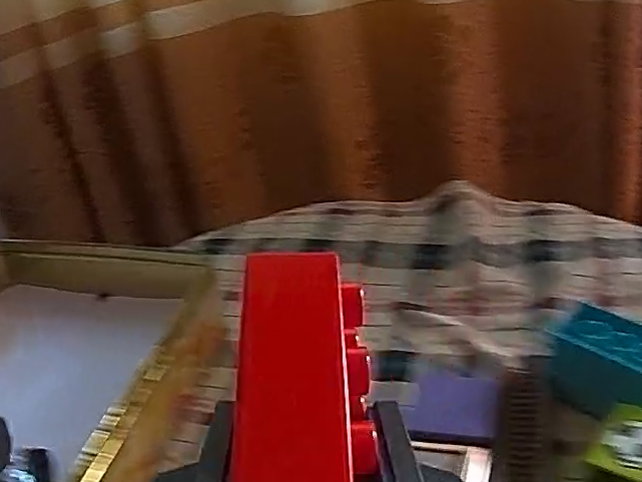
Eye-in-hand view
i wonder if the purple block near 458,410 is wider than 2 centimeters yes
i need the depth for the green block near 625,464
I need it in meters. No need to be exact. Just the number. 0.21
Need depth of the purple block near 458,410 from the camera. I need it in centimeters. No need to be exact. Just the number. 27
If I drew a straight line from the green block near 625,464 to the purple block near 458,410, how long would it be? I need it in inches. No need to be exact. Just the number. 3
